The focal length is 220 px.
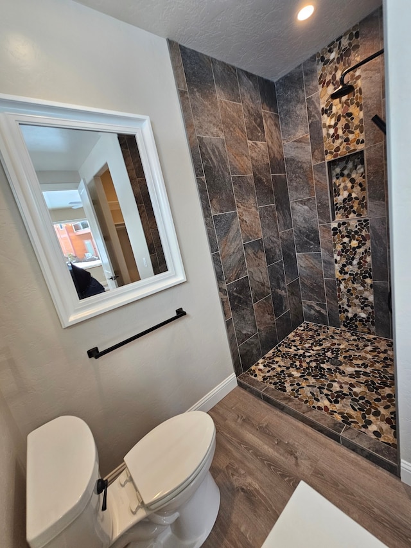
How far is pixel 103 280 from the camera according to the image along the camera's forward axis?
127cm

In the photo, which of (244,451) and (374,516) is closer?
(374,516)

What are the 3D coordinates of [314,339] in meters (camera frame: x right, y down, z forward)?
(1.13, 0.68, 2.31)

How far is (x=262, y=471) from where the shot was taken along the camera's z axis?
4.23 feet

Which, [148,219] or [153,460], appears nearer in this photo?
[153,460]

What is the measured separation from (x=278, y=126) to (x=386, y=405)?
2494mm

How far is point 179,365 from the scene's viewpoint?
1.60 meters

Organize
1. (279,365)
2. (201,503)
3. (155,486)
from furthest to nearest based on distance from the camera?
(279,365), (201,503), (155,486)

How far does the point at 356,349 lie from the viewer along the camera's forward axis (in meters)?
2.02

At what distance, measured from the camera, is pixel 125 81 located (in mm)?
1288

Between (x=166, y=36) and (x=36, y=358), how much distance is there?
2016 millimetres

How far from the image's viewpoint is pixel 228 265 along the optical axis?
185 centimetres

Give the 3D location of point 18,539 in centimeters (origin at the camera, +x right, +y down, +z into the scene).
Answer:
(-61, 86, 73)

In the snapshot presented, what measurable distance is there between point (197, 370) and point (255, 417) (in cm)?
54

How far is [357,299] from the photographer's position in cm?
219

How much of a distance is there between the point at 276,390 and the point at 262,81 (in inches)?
106

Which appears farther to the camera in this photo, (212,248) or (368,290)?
(368,290)

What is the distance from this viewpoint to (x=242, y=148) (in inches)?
75.0

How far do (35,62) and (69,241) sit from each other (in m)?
0.81

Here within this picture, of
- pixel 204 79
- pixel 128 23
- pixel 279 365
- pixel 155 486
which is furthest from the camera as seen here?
pixel 279 365

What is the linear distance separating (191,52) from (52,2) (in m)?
0.83

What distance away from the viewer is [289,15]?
4.68ft

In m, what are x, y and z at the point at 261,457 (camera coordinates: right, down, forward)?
(0.34, 1.11, 1.36)
